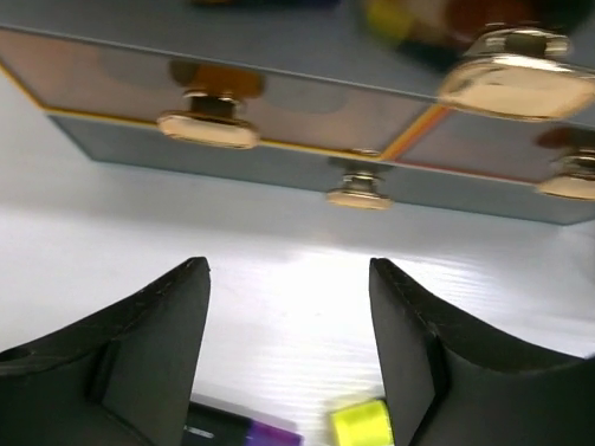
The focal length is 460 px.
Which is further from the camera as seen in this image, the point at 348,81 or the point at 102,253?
the point at 102,253

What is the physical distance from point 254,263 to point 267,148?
8.9cm

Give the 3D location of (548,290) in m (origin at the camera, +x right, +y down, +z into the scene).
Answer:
(0.177, 0.048, 0.322)

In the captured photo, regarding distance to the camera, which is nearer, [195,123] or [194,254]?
[195,123]

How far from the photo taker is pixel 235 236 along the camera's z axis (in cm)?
29.7

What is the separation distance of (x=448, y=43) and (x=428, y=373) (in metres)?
0.09

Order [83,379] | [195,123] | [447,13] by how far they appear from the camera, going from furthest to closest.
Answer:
[195,123], [447,13], [83,379]

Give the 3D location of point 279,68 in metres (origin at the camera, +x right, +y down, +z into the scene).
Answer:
(-0.006, -0.051, 0.152)

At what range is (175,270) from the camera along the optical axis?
131 millimetres

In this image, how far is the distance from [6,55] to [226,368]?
20.0 cm

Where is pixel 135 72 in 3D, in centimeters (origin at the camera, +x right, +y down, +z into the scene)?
(-5.8, -5.4, 16.6)

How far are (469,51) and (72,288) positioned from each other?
0.828 ft

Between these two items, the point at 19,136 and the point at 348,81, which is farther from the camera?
the point at 19,136

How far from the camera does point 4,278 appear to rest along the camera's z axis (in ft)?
0.90

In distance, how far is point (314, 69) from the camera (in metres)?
0.15

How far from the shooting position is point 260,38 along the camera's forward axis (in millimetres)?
136

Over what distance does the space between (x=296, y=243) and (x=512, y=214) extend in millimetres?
152

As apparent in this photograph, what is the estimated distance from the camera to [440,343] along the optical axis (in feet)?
0.26

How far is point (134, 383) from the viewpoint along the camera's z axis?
0.287ft

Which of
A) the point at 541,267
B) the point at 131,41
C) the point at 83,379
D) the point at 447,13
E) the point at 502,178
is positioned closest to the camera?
the point at 83,379

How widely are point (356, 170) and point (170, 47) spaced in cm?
13.3

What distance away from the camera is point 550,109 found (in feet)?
0.41

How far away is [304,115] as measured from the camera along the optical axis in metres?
0.19
